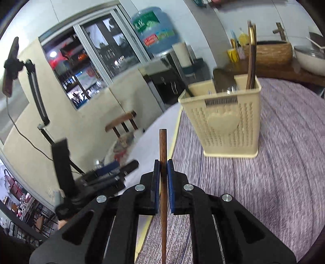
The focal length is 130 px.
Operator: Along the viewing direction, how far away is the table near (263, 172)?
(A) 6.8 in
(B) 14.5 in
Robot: A
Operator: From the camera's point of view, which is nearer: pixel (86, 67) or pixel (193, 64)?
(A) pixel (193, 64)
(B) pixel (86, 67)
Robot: A
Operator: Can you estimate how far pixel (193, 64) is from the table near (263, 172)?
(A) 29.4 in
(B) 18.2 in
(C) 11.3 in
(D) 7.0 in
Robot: A
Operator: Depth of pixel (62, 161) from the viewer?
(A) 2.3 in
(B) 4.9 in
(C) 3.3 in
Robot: B
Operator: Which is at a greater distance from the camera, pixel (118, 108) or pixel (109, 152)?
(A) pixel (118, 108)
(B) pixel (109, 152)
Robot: A
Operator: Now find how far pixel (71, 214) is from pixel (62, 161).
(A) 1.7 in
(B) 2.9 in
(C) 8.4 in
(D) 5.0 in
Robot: B
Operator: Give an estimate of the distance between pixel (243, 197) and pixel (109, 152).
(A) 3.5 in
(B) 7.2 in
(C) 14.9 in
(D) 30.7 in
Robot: D
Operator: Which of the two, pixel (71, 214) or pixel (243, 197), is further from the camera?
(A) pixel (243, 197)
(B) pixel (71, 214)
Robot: A
